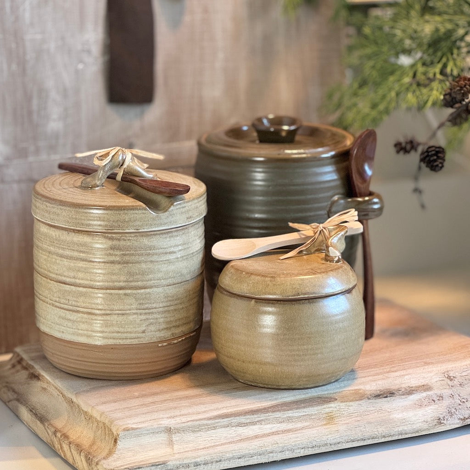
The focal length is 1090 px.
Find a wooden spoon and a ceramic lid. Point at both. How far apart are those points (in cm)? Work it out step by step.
Wooden spoon: at (361, 189), depth ~ 90.2 cm
Ceramic lid: at (116, 204), depth ~ 79.4 cm
Gap in the image plane ~ 19.2 cm
Depth gap = 90.2 - 79.4 = 10.8 cm
Straight-line distance = sqrt(gap in the image plane**2 + depth gap**2) = sqrt(19.2**2 + 10.8**2) = 22.0 cm
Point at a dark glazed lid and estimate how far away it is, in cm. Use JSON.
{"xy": [276, 140], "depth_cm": 92.6}
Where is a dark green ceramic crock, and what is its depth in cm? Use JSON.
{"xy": [271, 180], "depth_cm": 87.7}
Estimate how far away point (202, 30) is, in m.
1.055
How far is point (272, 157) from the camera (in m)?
0.877
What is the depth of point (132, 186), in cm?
82.2
